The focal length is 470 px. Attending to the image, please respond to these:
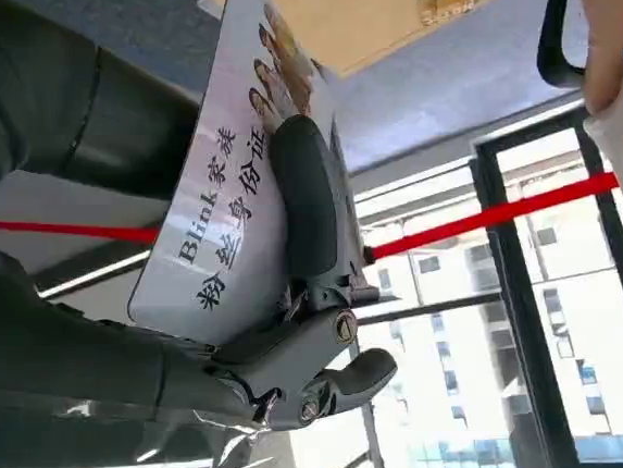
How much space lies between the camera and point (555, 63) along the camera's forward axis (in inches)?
35.90

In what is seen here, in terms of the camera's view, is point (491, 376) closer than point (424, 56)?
No

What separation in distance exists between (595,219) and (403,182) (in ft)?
4.00

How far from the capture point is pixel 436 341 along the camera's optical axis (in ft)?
10.87

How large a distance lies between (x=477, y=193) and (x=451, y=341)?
105.1cm

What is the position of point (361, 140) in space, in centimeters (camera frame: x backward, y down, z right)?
(-290.0, -57.0, 30.6)

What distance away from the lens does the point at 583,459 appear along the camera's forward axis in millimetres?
2545

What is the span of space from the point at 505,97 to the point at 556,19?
1934 mm

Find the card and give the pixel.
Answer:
[225, 224]

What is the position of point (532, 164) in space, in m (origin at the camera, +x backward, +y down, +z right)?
(-3.271, -0.481, 1.535)

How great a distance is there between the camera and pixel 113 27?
4.764ft

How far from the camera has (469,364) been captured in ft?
10.38

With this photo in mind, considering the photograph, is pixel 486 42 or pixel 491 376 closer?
pixel 486 42

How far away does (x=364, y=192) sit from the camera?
11.332 ft

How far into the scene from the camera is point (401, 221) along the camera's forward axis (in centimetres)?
385.3

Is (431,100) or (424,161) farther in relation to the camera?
(424,161)

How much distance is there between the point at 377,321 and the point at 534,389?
1215mm

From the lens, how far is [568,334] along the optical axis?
2.73 m
